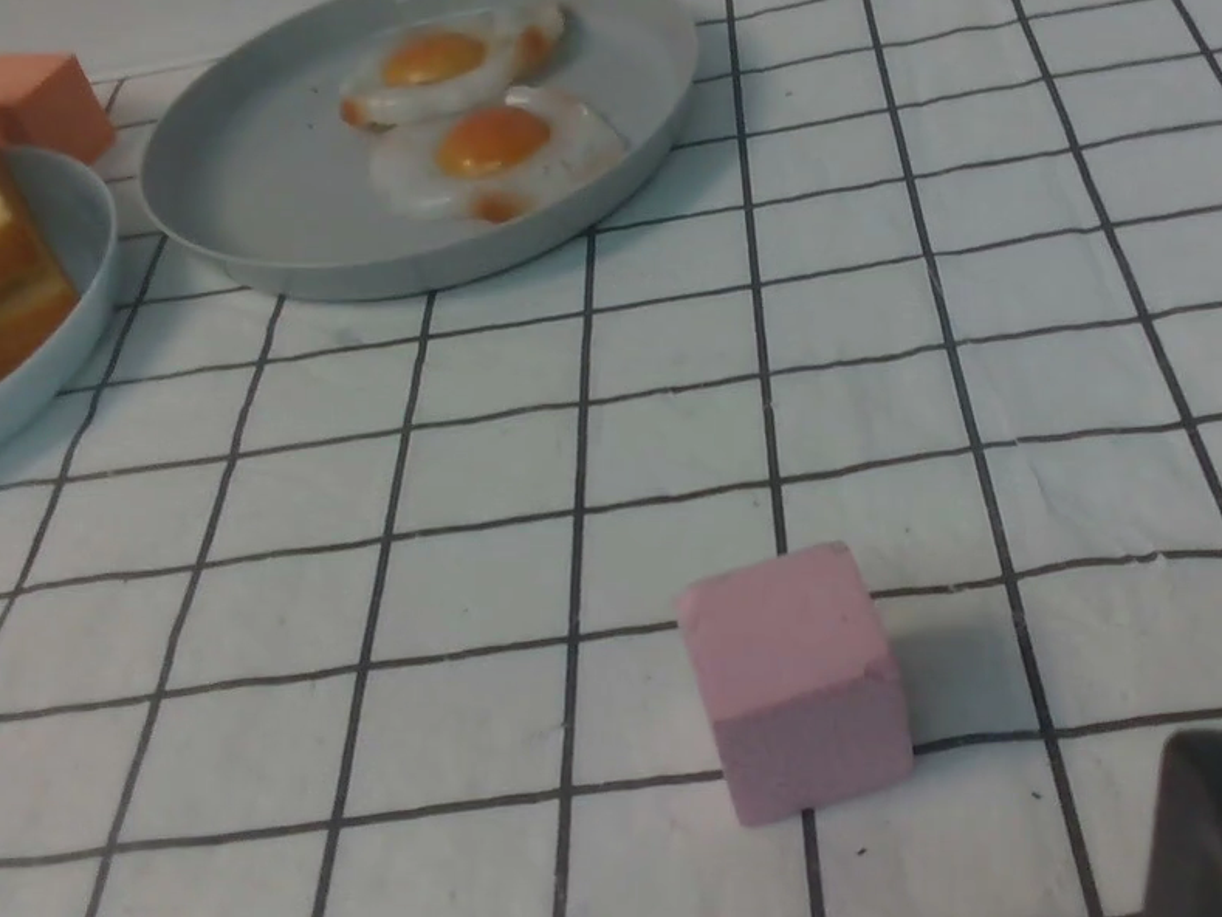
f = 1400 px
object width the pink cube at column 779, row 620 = 3.4 cm
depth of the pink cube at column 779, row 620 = 25.5 cm
